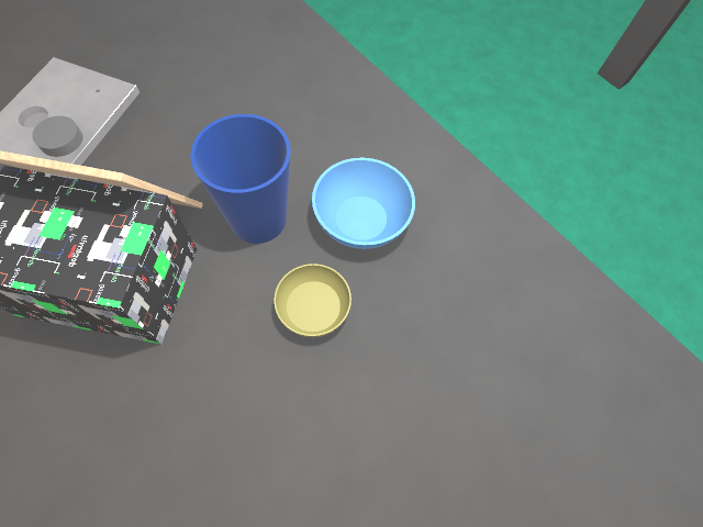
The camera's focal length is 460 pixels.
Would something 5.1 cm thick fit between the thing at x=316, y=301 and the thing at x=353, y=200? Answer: no
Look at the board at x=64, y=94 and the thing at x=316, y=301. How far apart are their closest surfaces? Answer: about 25.2 cm
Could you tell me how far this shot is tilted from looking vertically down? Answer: about 26 deg
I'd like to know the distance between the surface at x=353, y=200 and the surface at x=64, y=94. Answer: about 33.8 cm
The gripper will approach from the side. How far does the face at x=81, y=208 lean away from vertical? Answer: about 90 deg
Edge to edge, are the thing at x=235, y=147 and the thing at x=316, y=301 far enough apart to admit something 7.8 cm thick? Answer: no
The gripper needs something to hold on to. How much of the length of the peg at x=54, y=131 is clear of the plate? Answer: about 1.3 cm
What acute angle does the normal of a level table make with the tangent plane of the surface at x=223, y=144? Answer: about 7 deg
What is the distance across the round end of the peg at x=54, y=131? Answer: about 4.3 cm
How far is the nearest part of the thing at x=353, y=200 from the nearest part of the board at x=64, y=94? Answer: about 24.4 cm
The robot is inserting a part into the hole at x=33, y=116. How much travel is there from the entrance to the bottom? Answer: about 0.9 cm
